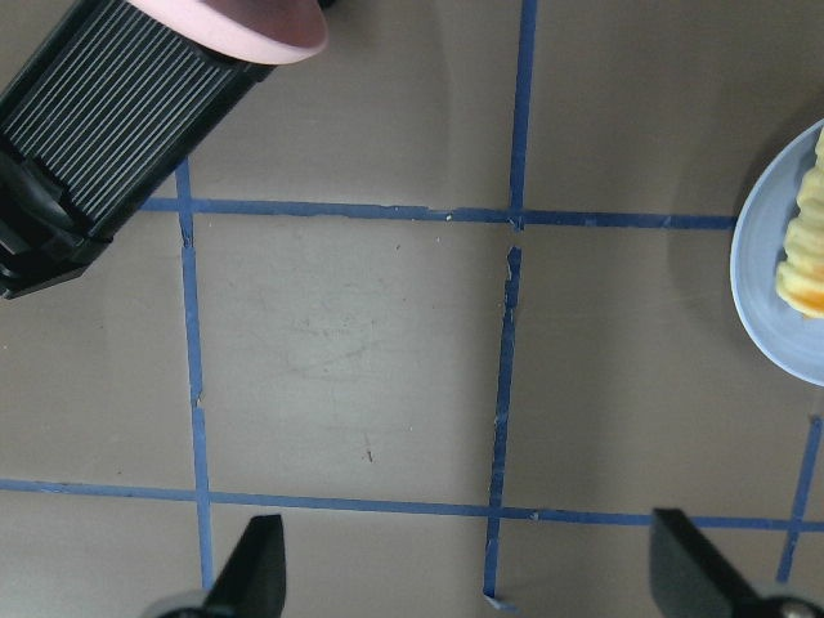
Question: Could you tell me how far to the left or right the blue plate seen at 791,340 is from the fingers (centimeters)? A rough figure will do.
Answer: right 26 centimeters

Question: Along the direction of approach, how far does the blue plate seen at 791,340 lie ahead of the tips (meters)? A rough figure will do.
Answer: 0.27 meters

